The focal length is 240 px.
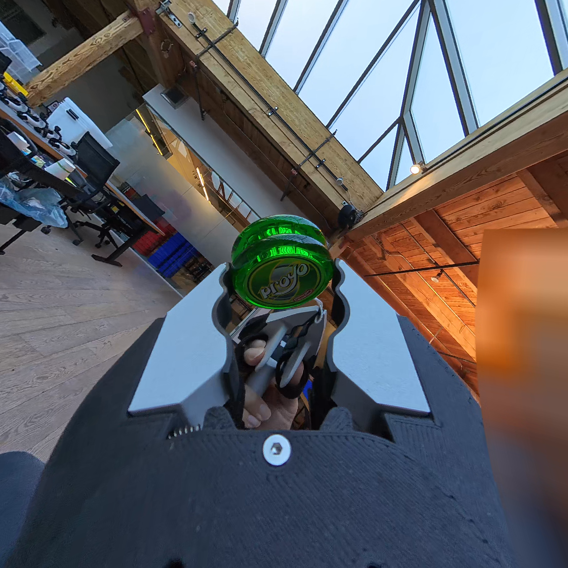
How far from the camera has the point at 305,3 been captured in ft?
11.70

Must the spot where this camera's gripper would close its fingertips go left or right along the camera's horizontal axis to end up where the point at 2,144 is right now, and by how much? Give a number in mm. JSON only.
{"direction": "left", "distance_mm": 1326}

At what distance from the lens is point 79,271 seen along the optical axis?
2.27 meters

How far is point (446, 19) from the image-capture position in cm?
285.6

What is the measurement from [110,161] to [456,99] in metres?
4.02

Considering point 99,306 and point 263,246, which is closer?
point 263,246

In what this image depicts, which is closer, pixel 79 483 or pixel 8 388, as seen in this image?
pixel 79 483

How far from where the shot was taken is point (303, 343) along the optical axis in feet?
0.73

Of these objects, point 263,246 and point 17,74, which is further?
point 17,74

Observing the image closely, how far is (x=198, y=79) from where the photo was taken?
16.172 feet

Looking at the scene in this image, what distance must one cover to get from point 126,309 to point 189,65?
17.226 ft

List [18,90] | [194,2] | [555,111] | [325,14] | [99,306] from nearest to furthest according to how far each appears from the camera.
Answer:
[555,111] < [99,306] < [18,90] < [325,14] < [194,2]

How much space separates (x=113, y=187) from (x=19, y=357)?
7.937ft

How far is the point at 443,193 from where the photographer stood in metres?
2.24

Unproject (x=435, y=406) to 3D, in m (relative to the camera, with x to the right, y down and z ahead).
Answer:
(0.039, 0.032, 0.062)

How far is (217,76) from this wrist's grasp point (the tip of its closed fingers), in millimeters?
5199

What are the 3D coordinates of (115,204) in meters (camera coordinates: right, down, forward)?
(-2.179, -1.026, 3.077)

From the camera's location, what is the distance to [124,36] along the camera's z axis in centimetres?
375.3

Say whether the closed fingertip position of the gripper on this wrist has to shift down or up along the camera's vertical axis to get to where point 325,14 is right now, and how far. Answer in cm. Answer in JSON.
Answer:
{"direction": "up", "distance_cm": 393.9}

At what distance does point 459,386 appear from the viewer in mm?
66

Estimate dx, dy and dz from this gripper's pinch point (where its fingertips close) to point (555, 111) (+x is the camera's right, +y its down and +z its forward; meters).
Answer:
(1.644, -1.032, 1.292)

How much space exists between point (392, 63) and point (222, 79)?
263.5 centimetres

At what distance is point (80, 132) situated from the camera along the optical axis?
2984 millimetres

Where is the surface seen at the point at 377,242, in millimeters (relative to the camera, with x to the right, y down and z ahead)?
(1695, -752, 4313)

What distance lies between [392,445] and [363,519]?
15 millimetres

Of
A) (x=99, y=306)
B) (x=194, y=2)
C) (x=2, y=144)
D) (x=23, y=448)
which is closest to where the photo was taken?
(x=23, y=448)

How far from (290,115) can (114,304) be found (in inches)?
158.27
